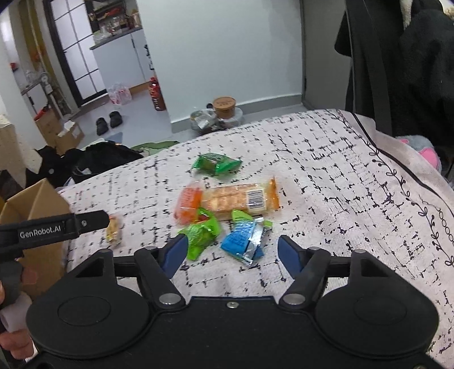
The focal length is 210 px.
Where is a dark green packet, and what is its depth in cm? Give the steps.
Pixel: (215, 164)
Endpoints: (213, 176), (220, 154)
Apparent size = sqrt((220 - 213)^2 + (176 - 154)^2) = 23 px
Actual size: about 3.3 cm
Depth = focal length * actual size / apparent size = 210 * 3.3 / 23 = 30.1 cm
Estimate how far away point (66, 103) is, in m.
2.158
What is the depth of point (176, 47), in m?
0.994
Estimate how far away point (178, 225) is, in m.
0.274
